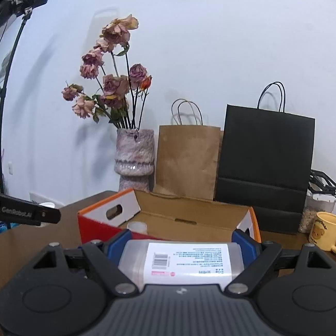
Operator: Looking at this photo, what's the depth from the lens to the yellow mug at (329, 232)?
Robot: ~0.321 m.
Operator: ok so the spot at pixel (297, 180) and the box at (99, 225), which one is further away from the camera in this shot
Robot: The spot at pixel (297, 180).
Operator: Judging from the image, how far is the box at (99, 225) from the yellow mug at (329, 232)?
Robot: ~0.512 m.
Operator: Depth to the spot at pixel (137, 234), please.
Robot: ~0.282 m.
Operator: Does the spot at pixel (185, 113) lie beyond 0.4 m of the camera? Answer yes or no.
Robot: Yes.
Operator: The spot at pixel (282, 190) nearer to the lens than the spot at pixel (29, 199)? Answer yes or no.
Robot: Yes.
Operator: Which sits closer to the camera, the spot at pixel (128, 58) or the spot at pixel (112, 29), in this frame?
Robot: The spot at pixel (112, 29).
